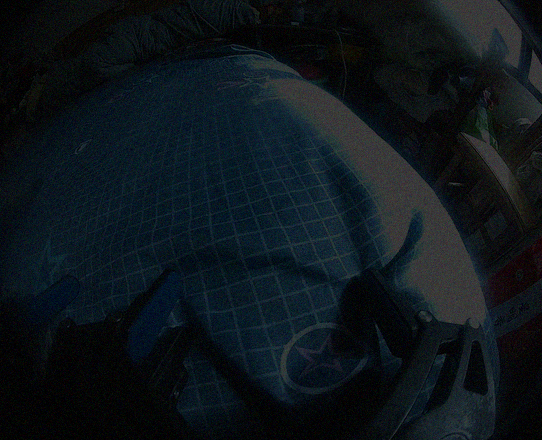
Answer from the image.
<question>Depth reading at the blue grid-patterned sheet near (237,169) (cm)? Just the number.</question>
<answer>16.0</answer>
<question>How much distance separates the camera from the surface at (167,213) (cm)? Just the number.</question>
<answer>13.9</answer>
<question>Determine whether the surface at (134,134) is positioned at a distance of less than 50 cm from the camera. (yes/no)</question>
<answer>Yes.</answer>
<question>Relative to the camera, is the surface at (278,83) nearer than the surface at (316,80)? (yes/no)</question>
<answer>Yes.</answer>
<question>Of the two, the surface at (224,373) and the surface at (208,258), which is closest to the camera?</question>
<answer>surface at (224,373)</answer>
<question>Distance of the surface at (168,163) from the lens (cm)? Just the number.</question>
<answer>17.7</answer>
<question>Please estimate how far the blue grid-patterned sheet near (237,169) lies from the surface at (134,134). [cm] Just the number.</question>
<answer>18.8</answer>
